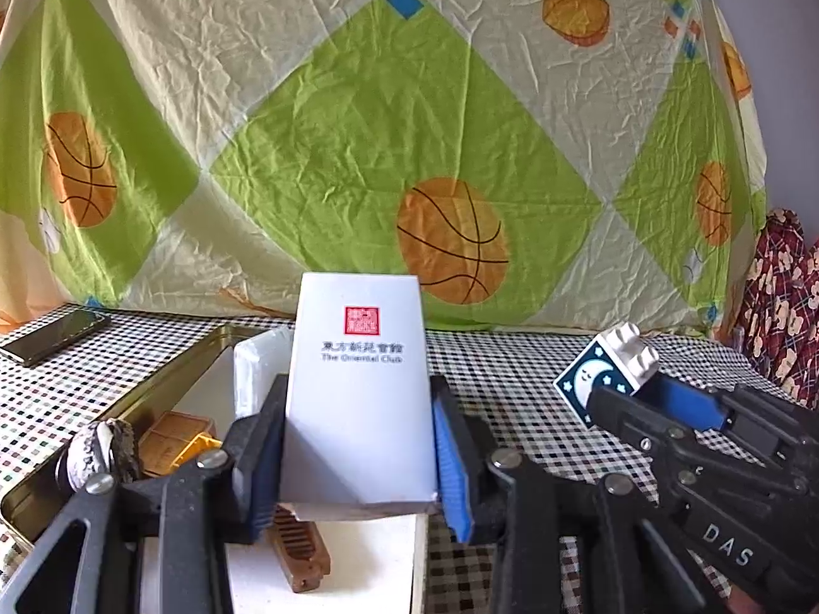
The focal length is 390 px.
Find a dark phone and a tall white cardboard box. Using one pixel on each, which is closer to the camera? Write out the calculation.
Dark phone: at (70, 328), depth: about 38.9 cm
Tall white cardboard box: at (358, 442), depth: about 9.6 cm
Depths: 9.6 < 38.9
Closer: tall white cardboard box
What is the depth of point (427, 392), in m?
0.105
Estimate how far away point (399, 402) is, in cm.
10.3
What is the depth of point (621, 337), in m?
0.141
